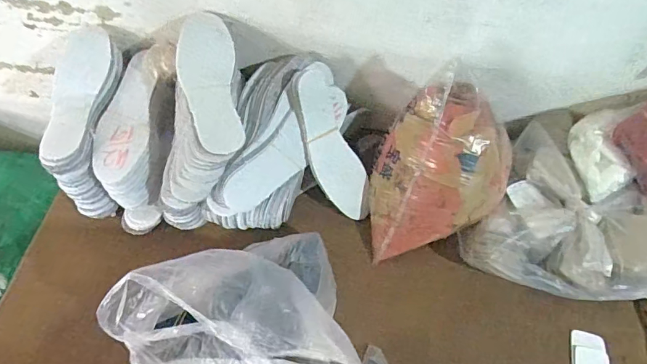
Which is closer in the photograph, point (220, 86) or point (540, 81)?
point (220, 86)

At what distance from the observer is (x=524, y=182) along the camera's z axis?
29.75 inches

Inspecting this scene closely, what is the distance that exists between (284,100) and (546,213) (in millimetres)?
466

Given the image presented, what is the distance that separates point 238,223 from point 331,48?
33.7cm

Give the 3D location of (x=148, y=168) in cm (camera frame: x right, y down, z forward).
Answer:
(-28.1, -2.1, 70.9)

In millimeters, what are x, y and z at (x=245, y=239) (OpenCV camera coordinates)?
(-133, 98, 749)

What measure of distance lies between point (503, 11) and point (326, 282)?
496mm

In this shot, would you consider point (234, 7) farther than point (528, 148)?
No

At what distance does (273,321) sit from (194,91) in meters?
0.363

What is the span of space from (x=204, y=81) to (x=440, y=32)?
37.3 cm

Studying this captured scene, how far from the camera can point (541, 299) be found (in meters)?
0.720

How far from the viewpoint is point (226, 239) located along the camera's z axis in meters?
0.742

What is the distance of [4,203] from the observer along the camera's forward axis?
3.407ft

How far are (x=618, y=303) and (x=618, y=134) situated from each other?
0.919 ft

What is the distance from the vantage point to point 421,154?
2.312ft

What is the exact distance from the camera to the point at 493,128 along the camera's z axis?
2.197 ft

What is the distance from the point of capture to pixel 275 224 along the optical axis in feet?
2.339

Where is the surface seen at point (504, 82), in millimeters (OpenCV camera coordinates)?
(317, -173, 772)

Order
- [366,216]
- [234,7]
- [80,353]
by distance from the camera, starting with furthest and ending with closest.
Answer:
[366,216], [234,7], [80,353]

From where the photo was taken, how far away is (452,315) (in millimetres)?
714

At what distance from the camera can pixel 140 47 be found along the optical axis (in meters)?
0.802

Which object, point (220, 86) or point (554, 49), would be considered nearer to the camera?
point (220, 86)

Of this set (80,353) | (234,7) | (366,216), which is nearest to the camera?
(80,353)
